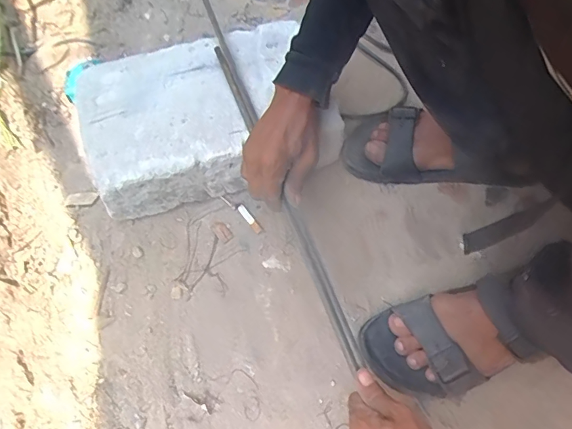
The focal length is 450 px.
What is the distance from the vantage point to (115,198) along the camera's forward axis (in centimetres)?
55.0

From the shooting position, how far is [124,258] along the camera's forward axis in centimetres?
59.3

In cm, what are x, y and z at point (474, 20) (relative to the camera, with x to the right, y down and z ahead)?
(14.3, -14.7, 33.7)

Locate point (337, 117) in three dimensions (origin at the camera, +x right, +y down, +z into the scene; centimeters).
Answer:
(6.4, -12.2, 55.7)

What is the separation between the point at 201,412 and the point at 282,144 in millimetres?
318

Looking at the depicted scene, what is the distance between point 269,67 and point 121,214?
0.28 metres

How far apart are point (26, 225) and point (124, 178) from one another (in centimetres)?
19.3

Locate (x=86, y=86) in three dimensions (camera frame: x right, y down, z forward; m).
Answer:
(-0.266, -0.171, 0.596)

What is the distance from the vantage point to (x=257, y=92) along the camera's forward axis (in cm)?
57.3

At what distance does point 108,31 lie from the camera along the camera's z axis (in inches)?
30.15

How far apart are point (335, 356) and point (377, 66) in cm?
44.8

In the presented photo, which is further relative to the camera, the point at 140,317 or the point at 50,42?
the point at 50,42

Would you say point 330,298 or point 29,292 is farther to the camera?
point 29,292

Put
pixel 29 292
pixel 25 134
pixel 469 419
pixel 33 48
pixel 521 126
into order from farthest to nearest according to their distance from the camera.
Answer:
1. pixel 33 48
2. pixel 25 134
3. pixel 29 292
4. pixel 469 419
5. pixel 521 126

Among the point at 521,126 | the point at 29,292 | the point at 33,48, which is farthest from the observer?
the point at 33,48

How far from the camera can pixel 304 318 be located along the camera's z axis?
555 millimetres

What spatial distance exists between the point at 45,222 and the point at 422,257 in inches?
20.25

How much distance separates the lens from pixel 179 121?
0.56 m

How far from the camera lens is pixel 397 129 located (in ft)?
2.00

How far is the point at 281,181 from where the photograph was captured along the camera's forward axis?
1.574 feet

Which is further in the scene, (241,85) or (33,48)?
(33,48)

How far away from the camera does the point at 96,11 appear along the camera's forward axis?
2.571 ft

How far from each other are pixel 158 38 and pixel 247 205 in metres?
0.36
